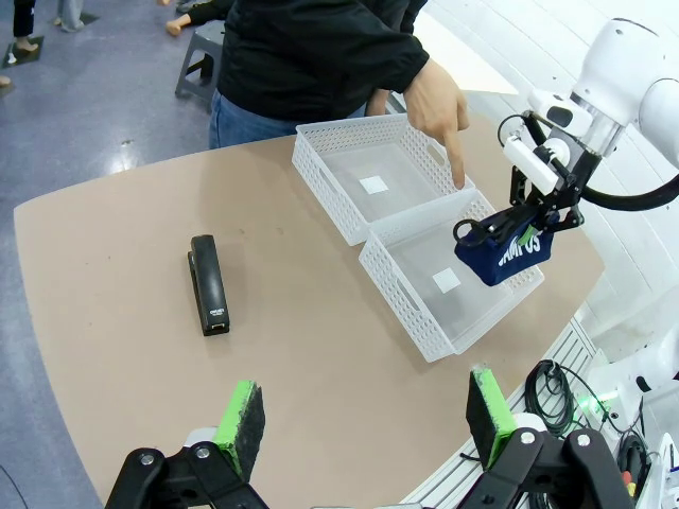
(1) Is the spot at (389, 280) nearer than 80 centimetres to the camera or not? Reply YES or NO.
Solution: YES
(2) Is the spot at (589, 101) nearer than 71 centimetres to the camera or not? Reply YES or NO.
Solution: YES
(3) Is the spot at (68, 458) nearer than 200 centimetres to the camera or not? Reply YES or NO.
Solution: YES
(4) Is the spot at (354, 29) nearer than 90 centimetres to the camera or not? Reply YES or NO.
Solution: YES
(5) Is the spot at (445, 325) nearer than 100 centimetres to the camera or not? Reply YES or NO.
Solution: YES
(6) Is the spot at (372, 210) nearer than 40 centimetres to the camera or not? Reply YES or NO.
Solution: NO
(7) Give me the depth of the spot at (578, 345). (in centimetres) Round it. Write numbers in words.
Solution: ninety-three centimetres
